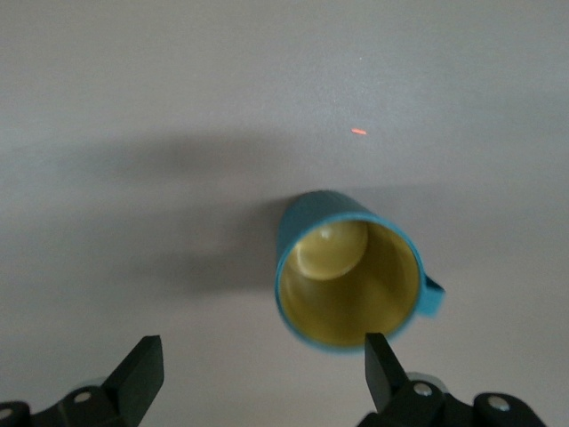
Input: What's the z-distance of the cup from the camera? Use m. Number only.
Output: 0.285
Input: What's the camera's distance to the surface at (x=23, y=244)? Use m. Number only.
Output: 0.274
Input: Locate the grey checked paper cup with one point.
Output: no grey checked paper cup visible
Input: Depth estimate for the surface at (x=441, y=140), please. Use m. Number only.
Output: 0.266
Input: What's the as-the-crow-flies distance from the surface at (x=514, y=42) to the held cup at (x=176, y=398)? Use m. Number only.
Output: not found
